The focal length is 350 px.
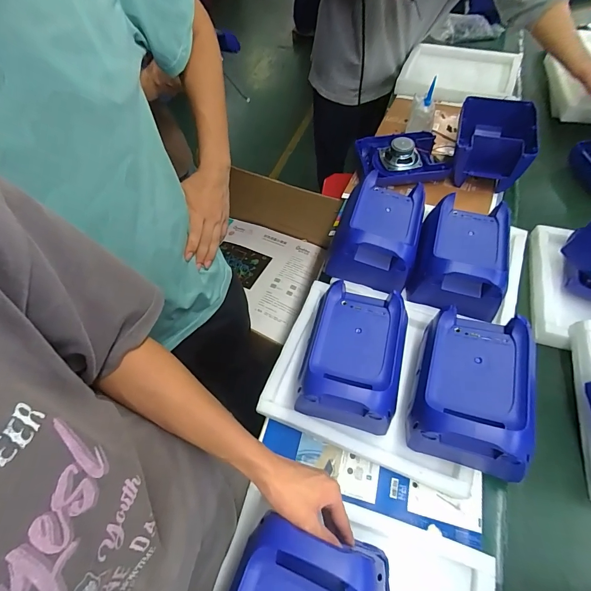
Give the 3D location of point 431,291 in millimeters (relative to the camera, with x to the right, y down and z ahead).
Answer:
(260, -7, 661)

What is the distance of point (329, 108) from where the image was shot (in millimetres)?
1274

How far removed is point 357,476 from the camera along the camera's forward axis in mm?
568

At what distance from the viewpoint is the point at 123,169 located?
0.43 metres

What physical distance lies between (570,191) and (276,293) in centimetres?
88.0

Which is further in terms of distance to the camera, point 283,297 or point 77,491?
point 283,297

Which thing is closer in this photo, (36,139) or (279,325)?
(36,139)

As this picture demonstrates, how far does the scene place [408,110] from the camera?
1120mm

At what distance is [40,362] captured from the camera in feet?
0.78

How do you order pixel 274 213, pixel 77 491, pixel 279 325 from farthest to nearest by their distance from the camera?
pixel 274 213 > pixel 279 325 > pixel 77 491

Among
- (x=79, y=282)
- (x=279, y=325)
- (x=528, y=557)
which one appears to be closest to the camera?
(x=79, y=282)

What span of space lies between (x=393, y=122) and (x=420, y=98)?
0.15 m

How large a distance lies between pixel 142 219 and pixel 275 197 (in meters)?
0.67

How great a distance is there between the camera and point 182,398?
0.37 metres

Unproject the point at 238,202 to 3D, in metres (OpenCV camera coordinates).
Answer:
(-0.198, -0.321, 1.193)

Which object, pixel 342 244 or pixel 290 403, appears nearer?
pixel 290 403

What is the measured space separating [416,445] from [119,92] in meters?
0.64

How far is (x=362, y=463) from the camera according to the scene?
1.891 ft

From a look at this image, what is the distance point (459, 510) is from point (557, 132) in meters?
1.14

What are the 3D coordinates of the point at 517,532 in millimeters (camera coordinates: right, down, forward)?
(373, 398, 581)

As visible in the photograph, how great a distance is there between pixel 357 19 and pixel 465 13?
60.3cm

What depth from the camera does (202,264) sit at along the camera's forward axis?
2.061 feet

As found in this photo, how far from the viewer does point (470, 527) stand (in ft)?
1.71
